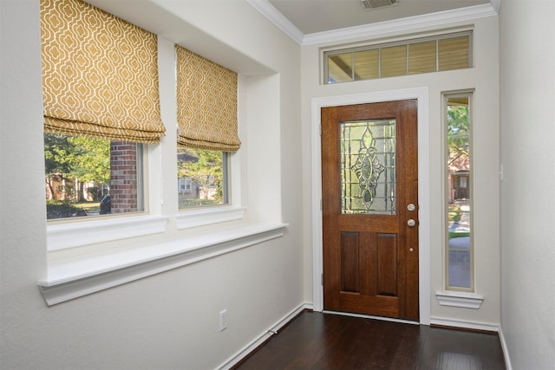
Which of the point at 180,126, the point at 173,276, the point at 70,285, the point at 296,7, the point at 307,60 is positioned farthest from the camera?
the point at 307,60

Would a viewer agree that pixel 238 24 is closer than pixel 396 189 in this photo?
Yes

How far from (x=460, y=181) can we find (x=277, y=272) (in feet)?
5.56

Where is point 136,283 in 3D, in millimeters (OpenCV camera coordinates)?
(-673, 472, 2021)

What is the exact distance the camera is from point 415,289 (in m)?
3.58

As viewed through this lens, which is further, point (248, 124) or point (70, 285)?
point (248, 124)

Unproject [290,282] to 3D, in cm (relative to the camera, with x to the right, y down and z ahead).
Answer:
(11, 85, 368)

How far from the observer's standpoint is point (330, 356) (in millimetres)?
2908

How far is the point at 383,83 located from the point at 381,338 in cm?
209

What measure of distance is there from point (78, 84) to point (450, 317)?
3.18m

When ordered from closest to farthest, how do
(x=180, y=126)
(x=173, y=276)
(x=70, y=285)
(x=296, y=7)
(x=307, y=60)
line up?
(x=70, y=285) → (x=173, y=276) → (x=180, y=126) → (x=296, y=7) → (x=307, y=60)

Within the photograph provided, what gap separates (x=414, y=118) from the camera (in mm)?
3568

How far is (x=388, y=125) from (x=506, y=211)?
4.31 ft

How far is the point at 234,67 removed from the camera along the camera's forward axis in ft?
10.6

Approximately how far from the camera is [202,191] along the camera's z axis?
310cm

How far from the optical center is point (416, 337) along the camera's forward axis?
325 cm

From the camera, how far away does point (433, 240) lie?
3.52 m

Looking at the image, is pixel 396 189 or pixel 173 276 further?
pixel 396 189

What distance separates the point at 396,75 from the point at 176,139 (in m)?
2.05

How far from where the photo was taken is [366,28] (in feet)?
12.0

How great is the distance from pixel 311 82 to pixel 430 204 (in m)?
1.52

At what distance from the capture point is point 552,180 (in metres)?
1.31

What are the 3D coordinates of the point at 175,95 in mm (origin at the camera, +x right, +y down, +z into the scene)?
(-648, -568, 2691)
